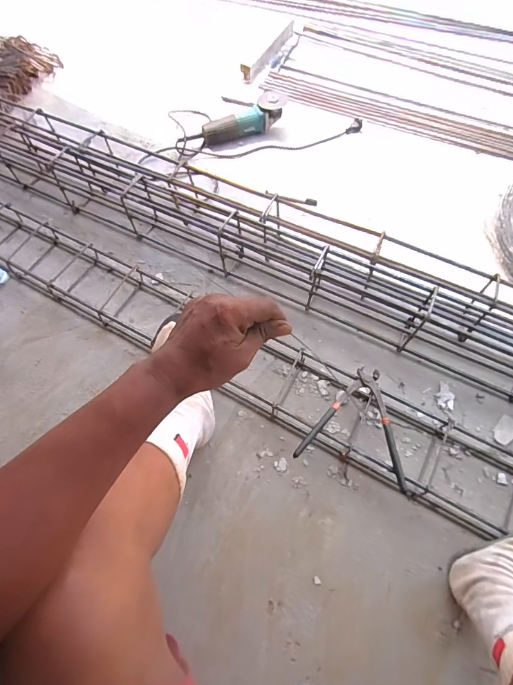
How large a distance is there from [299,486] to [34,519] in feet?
1.799

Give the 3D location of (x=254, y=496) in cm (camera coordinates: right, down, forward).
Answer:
(-0.3, 29.1, 72.8)

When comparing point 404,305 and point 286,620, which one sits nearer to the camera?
point 286,620

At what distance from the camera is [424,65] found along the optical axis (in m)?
1.527

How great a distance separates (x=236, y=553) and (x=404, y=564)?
0.960ft

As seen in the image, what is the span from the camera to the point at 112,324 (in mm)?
898

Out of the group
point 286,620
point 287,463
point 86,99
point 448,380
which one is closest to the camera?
point 286,620

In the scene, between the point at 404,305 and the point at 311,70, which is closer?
the point at 404,305

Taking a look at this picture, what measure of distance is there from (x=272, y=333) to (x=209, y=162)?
1.029 metres

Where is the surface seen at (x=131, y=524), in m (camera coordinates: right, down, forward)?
(-0.121, 0.177, 0.374)

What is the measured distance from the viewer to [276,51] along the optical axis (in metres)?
1.504

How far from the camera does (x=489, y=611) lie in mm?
518

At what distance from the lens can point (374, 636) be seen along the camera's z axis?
628 mm

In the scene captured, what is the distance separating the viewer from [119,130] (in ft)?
4.368

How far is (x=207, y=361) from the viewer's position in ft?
1.031

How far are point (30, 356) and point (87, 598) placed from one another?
0.717 meters

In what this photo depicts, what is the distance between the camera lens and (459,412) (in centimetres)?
79.8

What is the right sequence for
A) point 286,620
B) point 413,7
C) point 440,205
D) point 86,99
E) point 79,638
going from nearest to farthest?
1. point 79,638
2. point 286,620
3. point 440,205
4. point 86,99
5. point 413,7

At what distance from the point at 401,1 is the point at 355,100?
1189mm

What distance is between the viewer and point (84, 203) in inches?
43.85

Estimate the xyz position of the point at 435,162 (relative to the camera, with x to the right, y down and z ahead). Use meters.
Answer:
(0.561, -0.563, 1.208)

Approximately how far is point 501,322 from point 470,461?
28.8 centimetres
